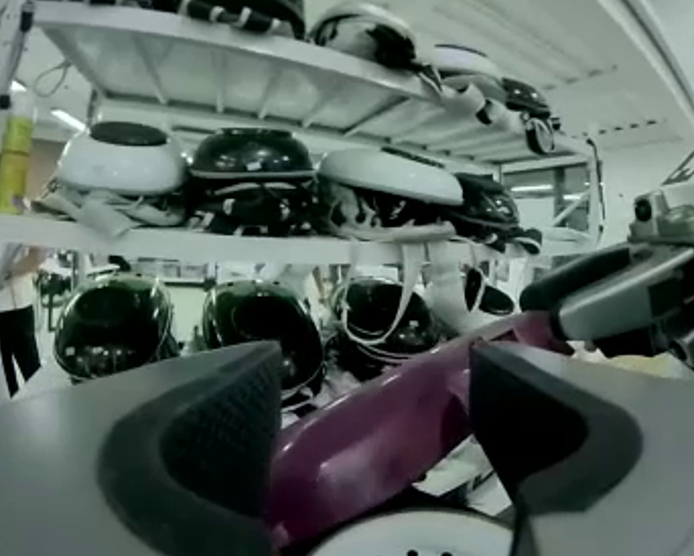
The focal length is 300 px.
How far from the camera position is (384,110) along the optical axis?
0.858 metres

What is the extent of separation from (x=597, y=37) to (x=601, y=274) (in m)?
2.076

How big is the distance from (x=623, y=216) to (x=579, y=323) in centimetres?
439.4

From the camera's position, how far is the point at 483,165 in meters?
1.509

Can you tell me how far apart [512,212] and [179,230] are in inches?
34.61

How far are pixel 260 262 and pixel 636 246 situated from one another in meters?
0.578

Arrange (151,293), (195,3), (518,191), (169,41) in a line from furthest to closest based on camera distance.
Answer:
(518,191) > (151,293) > (169,41) > (195,3)

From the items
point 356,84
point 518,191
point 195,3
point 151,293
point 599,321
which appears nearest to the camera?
point 599,321

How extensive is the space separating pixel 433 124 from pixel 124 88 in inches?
42.83

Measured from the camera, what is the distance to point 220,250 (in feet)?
1.873

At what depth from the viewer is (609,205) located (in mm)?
3132

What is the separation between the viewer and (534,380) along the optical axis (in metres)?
0.067

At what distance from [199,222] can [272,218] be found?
15.1 cm

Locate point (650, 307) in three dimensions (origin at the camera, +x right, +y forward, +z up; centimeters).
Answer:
(16.5, 13.0, -2.8)

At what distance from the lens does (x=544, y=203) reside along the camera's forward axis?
179.81 inches

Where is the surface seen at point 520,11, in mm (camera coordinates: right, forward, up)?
(1100, 1262, 1620)

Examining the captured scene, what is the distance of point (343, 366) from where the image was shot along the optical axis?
0.976 m

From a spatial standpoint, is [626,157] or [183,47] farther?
[626,157]

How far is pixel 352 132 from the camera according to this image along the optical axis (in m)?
1.120

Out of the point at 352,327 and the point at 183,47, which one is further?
the point at 352,327

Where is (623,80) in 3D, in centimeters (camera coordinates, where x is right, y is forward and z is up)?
(232.0, 159.5, 149.2)

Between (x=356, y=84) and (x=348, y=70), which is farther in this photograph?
(x=356, y=84)

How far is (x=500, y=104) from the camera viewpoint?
68.5cm
